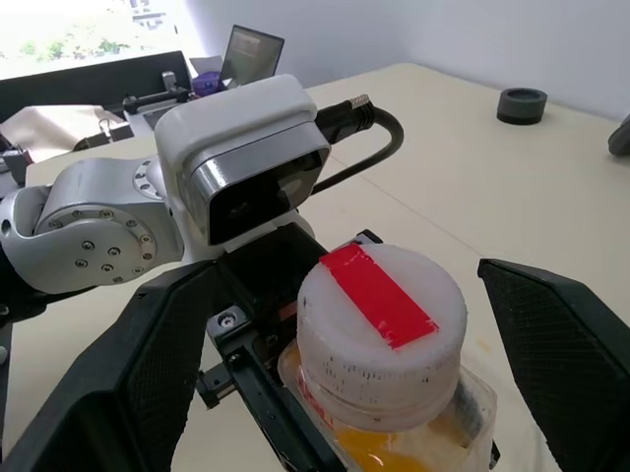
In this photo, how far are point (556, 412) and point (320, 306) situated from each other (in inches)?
1.92

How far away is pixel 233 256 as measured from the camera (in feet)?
0.45

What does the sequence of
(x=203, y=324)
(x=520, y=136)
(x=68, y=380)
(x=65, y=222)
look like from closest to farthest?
(x=68, y=380) → (x=203, y=324) → (x=65, y=222) → (x=520, y=136)

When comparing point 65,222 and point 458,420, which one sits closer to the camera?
point 458,420

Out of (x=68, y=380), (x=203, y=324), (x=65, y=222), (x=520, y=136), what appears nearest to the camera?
(x=68, y=380)

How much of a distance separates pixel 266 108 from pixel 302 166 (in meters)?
0.02

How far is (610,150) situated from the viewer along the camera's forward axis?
18.84 inches

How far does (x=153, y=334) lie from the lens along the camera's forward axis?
0.214 feet

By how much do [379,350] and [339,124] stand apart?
0.267 ft

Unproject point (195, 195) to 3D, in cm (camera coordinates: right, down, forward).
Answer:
(-3.1, -1.1, 10.4)

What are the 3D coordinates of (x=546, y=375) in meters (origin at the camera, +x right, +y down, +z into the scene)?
(0.046, 0.027, 0.075)

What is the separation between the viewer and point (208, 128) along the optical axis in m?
0.10

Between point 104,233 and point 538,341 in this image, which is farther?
point 104,233

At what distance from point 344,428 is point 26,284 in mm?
177

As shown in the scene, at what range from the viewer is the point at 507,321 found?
0.09m

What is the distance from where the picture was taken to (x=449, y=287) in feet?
0.28

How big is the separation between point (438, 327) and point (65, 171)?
0.19m

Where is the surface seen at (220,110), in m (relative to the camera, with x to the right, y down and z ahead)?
(-0.023, -0.033, 0.101)

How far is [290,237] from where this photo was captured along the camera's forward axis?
0.15 meters

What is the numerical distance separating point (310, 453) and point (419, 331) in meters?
0.05

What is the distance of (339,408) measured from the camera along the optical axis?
83 millimetres

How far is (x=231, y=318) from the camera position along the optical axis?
5.15 inches
